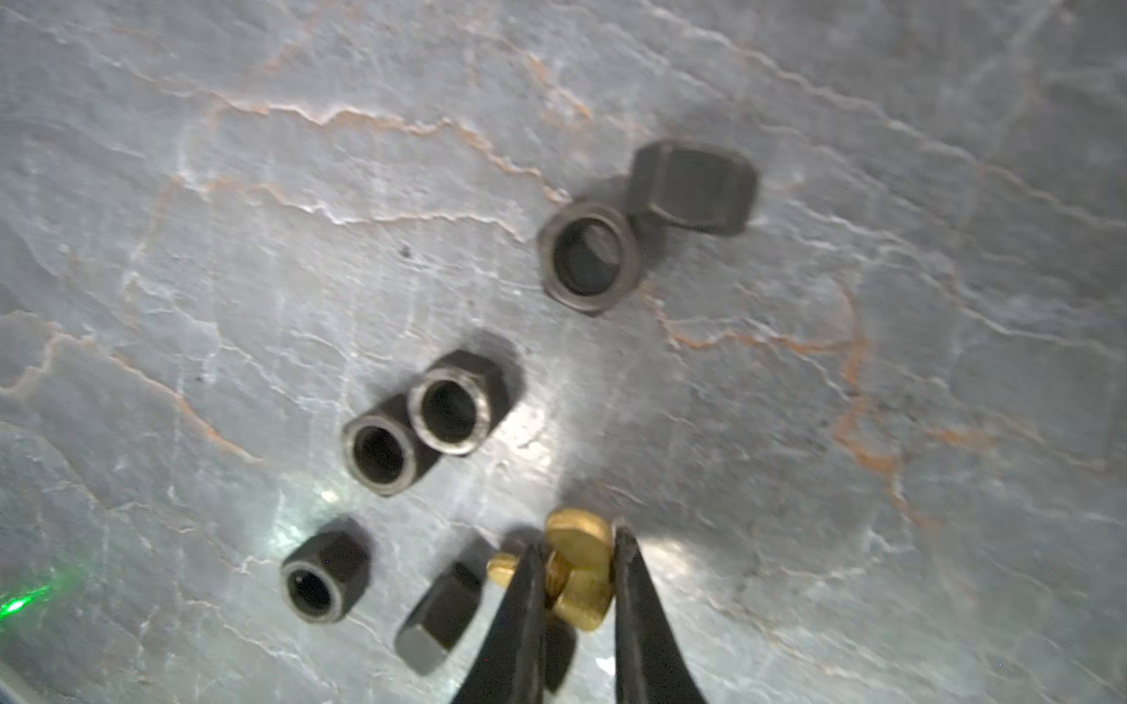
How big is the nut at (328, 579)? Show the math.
True size ≈ 2.2 cm
Edges: (297, 548), (353, 604)
Size in pixels = √((353 - 297)² + (604 - 548)²) = 79 px
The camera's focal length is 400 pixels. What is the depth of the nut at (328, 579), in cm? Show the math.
Distance = focal length × true size / size in pixels = 400 × 2.2 / 79 = 11.1 cm
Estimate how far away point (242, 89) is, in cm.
9.8
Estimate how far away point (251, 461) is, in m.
0.122
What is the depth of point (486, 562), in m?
0.113
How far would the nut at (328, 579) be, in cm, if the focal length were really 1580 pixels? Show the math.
Distance = focal length × true size / size in pixels = 1580 × 2.2 / 79 = 44.0 cm
